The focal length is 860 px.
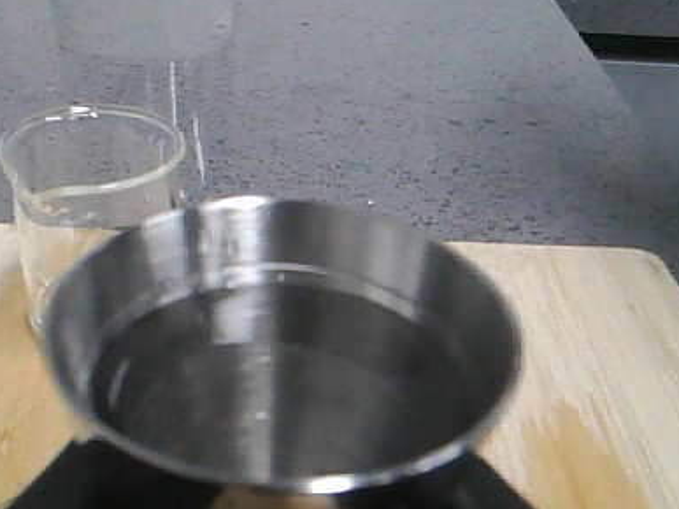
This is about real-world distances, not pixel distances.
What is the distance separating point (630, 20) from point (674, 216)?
360 mm

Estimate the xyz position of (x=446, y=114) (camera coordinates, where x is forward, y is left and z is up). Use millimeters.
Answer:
(454, -56, 73)

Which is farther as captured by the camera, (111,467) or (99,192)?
(99,192)

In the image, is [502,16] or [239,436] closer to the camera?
[239,436]

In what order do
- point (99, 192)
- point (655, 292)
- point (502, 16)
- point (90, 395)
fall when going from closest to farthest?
point (90, 395)
point (99, 192)
point (655, 292)
point (502, 16)

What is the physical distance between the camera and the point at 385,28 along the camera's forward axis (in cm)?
56.0

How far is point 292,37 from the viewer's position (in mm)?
536

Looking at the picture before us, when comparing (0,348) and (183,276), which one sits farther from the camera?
(0,348)

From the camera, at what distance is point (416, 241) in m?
0.106

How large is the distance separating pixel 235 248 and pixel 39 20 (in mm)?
480

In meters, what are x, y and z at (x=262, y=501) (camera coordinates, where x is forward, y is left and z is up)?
(0.073, 0.006, -0.020)

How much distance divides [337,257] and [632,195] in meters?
0.313

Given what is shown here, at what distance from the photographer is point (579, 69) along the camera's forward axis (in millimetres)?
520

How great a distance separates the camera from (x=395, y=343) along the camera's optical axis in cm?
10.9

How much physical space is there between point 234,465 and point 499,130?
358 mm

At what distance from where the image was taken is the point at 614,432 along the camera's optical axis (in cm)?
24.7

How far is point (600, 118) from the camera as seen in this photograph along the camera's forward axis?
0.463m

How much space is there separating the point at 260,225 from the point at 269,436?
0.027 meters

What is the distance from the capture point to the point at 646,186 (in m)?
0.401

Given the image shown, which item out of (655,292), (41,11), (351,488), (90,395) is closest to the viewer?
(351,488)

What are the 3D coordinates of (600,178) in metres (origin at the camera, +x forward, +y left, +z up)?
(0.406, -0.119, 0.035)

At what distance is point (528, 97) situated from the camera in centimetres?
47.9
